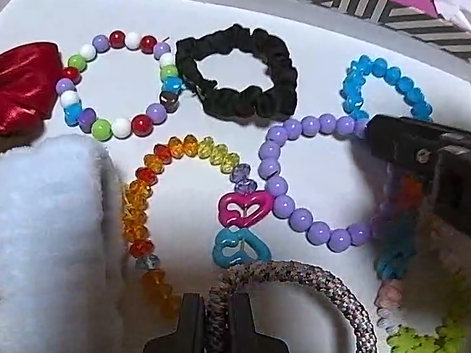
If you stood opposite the camera facing the lens, which side is the red bow at (13,93) on, left or right? right
Where, right or left, would the red bow at (13,93) be in a left-right mirrored copy of the picture? right
